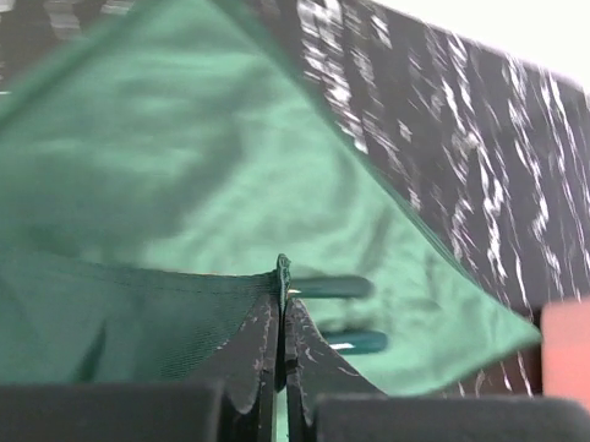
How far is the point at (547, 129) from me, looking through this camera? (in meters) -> 0.665 m
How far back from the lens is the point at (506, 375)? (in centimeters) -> 46.4 cm
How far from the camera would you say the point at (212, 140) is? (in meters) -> 0.313 m
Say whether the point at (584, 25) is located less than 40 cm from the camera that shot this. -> no
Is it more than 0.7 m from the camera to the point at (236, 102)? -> no
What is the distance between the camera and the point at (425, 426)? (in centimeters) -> 4.0 cm
